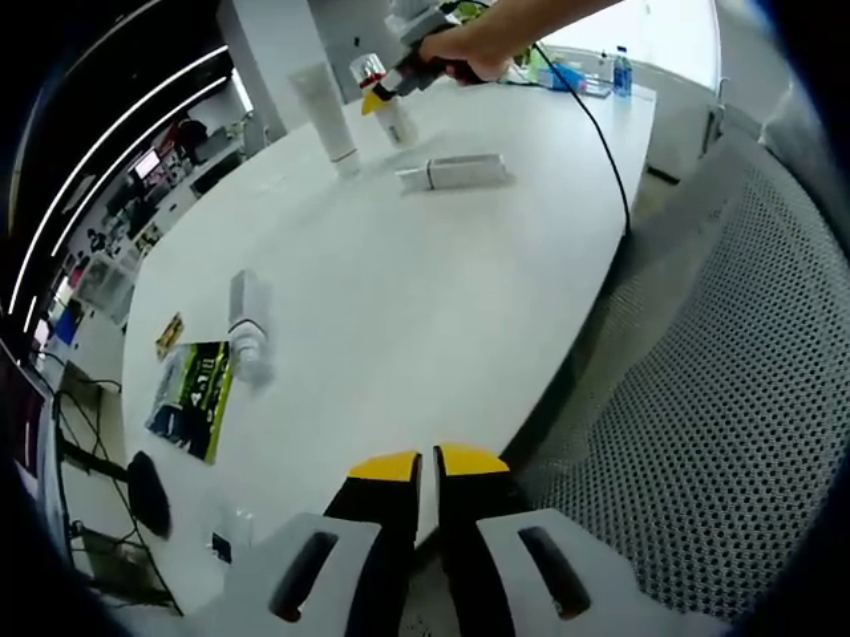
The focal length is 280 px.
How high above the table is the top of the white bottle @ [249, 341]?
Its top is 3.0 cm up.

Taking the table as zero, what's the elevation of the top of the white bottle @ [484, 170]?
Its top is 3.0 cm up.

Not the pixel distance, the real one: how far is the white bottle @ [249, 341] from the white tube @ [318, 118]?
~29.8 cm

